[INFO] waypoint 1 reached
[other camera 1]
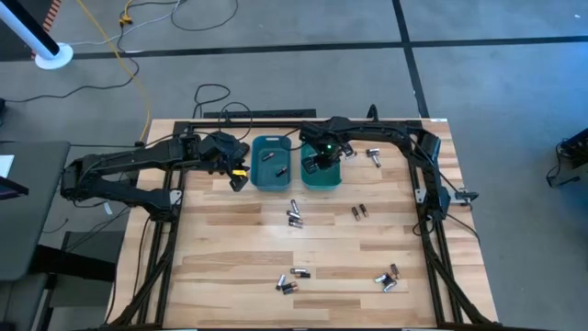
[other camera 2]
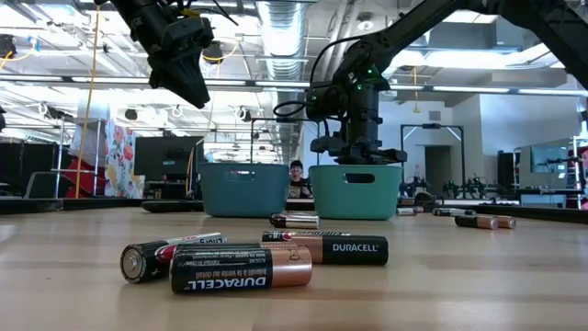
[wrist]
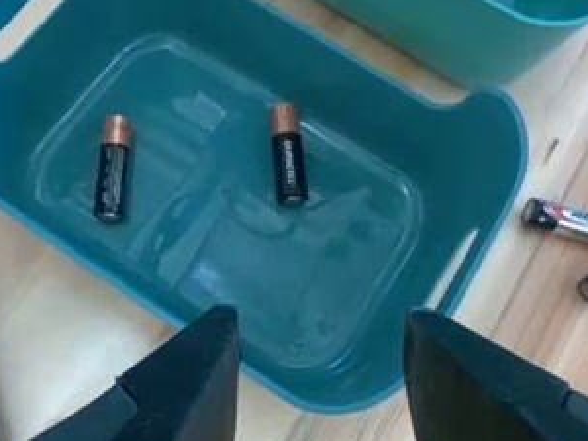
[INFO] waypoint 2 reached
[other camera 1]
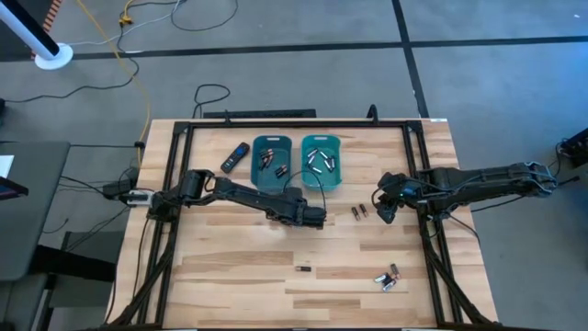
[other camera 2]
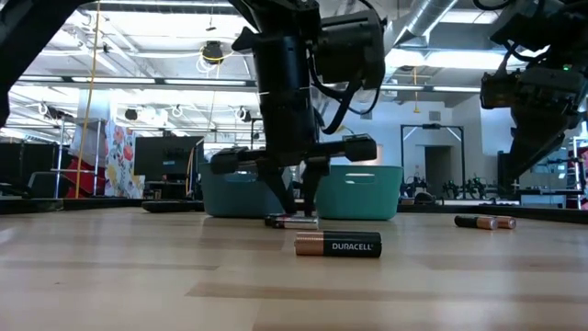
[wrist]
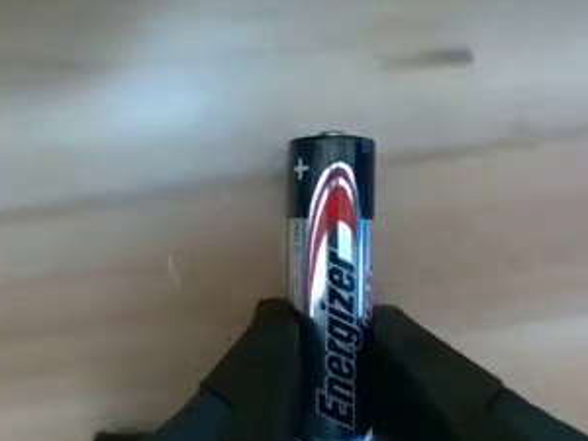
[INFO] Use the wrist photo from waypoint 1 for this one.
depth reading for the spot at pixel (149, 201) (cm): 29.4
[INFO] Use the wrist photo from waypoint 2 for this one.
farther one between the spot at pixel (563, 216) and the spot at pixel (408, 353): spot at pixel (563, 216)
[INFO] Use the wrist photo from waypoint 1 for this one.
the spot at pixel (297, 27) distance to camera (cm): 28.0
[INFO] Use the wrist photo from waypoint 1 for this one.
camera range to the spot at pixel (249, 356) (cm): 27.2
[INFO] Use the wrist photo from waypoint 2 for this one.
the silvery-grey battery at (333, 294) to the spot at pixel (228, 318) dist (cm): 2.0
